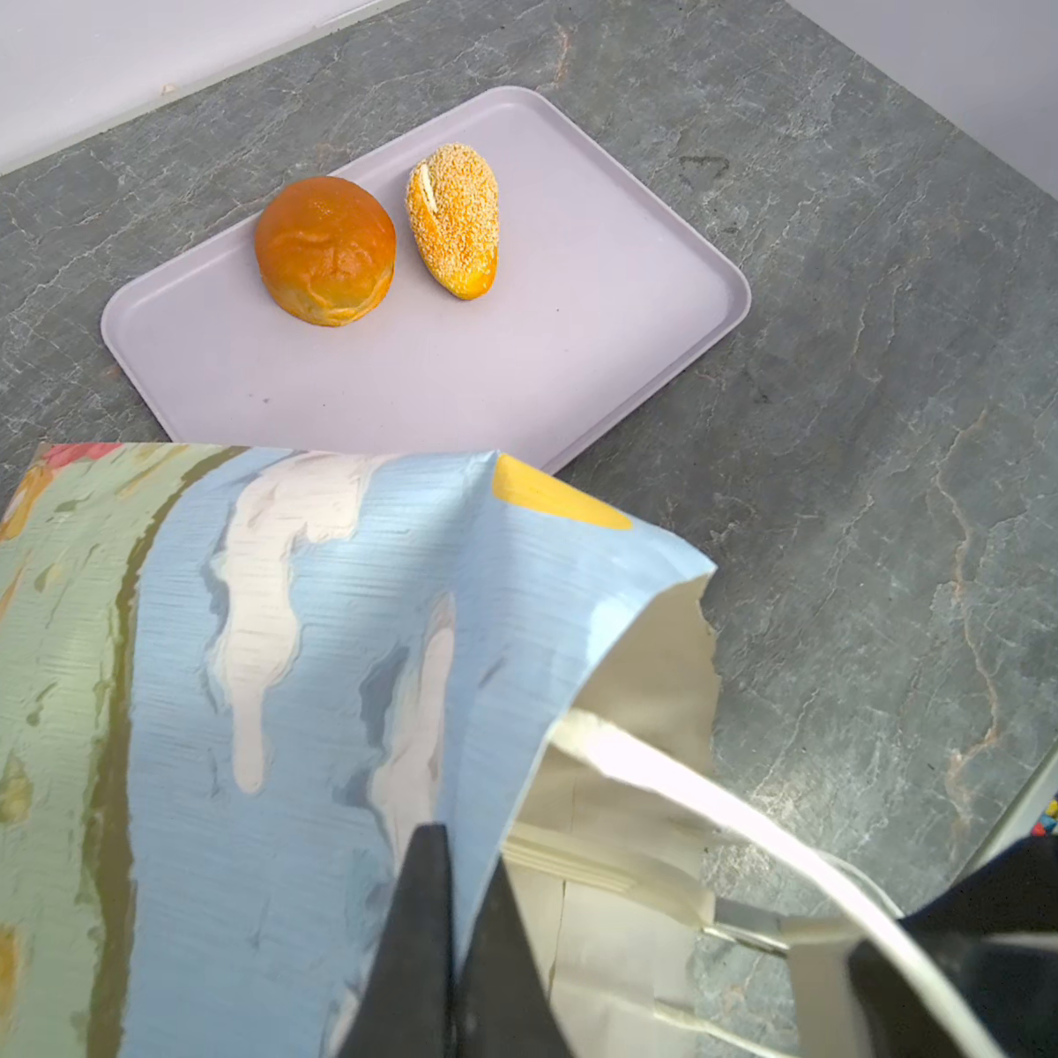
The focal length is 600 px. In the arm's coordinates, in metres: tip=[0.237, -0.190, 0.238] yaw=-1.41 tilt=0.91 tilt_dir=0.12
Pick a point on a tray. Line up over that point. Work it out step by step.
Tray: at (521, 368)
Where the gripper would land: (412, 835)
Error right in the image: about 0.069 m
Error up in the image: about 0.261 m
Image right, in the arm's axes = (cos(yaw), sin(yaw)) = (cos(-1.41), sin(-1.41)) = (0.160, -0.987)
Image up, in the arm's axes = (-sin(yaw), cos(yaw)) = (0.987, 0.160)
Move = error right * image right + error up * image up = 0.069 * (0.160, -0.987) + 0.261 * (0.987, 0.160) = (0.269, -0.026) m
Target = tip + move = (0.237, -0.190) + (0.269, -0.026) = (0.506, -0.216) m
Length of the move = sqrt(0.269^2 + (-0.026)^2) = 0.270 m
Lined up before the move (within 0.02 m)? 0.270 >= 0.02, so no
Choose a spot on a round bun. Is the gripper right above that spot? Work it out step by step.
Round bun: at (327, 229)
Where the gripper would land: (412, 835)
Error right in the image: about -0.059 m
Error up in the image: about 0.319 m
Image right, in the arm's axes = (cos(yaw), sin(yaw)) = (cos(-1.41), sin(-1.41)) = (0.160, -0.987)
Image up, in the arm's axes = (-sin(yaw), cos(yaw)) = (0.987, 0.160)
Move = error right * image right + error up * image up = -0.059 * (0.160, -0.987) + 0.319 * (0.987, 0.160) = (0.305, 0.109) m
Target = tip + move = (0.237, -0.190) + (0.305, 0.109) = (0.542, -0.081) m
Length of the move = sqrt(0.305^2 + 0.109^2) = 0.324 m
Lined up (within 0.02 m)? 0.324 >= 0.02, so no
